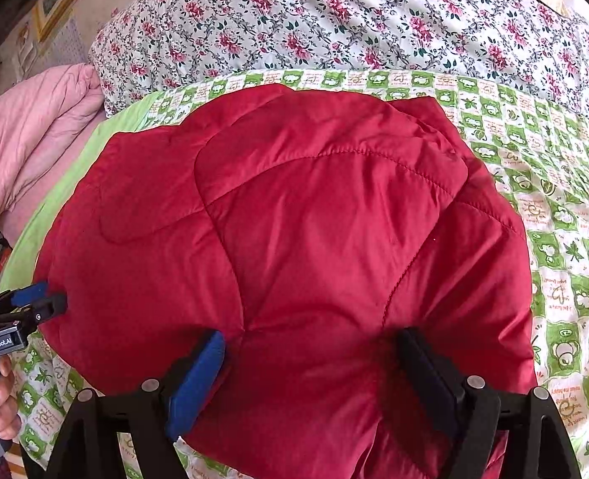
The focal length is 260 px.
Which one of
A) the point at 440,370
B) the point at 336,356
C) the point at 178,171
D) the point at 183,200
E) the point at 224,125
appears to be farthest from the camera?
the point at 224,125

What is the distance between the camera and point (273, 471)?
69mm

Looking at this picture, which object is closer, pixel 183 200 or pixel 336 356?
pixel 336 356

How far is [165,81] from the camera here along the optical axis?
0.504 metres

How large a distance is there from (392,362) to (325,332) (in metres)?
0.031

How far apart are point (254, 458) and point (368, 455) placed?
4.5cm

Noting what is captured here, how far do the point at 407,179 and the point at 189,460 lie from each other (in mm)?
240

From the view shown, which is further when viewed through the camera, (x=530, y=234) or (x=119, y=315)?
(x=530, y=234)

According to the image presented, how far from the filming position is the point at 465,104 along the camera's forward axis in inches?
11.82

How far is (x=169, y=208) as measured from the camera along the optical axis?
139 mm

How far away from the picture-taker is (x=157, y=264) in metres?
0.116

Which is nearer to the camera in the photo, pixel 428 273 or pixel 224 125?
pixel 428 273

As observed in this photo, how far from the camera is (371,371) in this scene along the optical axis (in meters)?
0.089

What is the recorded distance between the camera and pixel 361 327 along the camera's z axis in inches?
3.79

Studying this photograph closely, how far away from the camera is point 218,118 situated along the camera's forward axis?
21.3 centimetres

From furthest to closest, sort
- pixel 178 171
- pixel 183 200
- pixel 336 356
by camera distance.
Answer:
pixel 178 171
pixel 183 200
pixel 336 356

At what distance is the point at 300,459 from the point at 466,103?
46.5 cm

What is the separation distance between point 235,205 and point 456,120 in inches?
13.81

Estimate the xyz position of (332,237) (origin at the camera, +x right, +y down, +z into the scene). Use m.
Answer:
(0.016, -0.001, 0.108)

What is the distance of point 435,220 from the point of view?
0.376 ft

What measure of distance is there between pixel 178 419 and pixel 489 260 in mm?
137

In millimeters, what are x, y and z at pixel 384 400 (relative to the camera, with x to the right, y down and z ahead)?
(35, 63, 82)

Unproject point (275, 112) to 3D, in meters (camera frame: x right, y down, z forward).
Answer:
(-0.017, -0.104, 0.193)
